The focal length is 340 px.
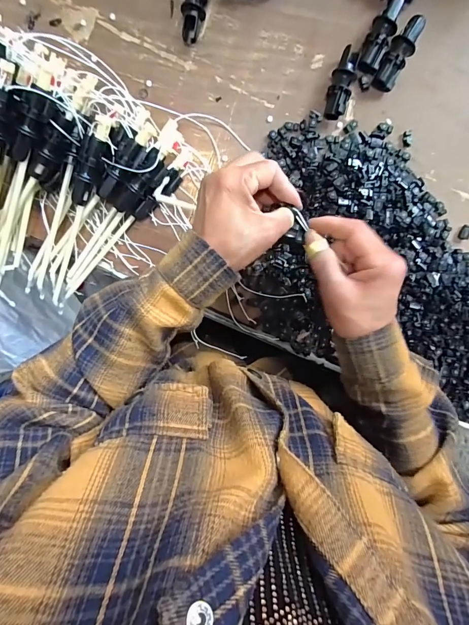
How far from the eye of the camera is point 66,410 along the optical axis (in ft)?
0.869

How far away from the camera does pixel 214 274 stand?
26.1cm

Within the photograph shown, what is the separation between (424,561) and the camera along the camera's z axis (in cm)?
19.6

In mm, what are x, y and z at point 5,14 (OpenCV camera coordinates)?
(-245, -318, 366)

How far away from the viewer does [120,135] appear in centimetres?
36.1

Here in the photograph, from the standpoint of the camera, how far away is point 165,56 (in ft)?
1.211

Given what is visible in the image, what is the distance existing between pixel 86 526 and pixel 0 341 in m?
0.462

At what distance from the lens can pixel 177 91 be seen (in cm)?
37.2

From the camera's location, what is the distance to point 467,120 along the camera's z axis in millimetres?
367

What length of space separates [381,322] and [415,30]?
0.301m

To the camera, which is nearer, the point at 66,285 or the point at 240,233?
the point at 240,233

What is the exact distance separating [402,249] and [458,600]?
0.292 metres

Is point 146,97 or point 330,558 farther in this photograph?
point 146,97

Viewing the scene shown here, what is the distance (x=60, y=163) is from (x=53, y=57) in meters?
0.100

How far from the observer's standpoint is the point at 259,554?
0.153m

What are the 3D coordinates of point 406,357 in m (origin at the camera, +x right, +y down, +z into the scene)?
(0.145, 0.038, 0.288)

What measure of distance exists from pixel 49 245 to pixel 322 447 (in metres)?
0.337

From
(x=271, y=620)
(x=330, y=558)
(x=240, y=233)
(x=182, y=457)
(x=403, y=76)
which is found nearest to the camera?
(x=271, y=620)

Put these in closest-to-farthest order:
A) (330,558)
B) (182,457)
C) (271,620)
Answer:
(271,620), (330,558), (182,457)

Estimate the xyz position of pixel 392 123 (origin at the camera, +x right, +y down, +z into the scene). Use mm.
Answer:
(167, -200, 363)

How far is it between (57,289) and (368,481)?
0.357 meters

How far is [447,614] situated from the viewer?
17.8cm

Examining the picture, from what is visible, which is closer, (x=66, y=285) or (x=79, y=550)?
(x=79, y=550)
